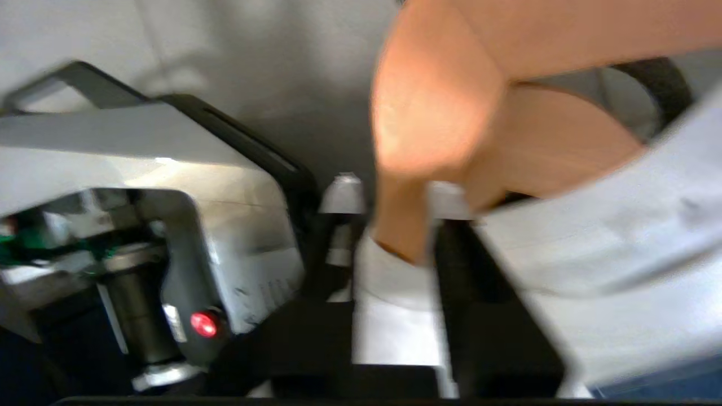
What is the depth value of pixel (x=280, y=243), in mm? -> About 324 millimetres
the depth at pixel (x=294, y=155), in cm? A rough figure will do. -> About 60 centimetres
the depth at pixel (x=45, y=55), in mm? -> About 759 millimetres
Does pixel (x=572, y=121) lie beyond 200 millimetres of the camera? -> No
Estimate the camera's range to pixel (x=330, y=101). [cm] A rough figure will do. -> About 56 centimetres
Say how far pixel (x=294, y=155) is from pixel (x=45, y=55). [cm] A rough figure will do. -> About 62 centimetres
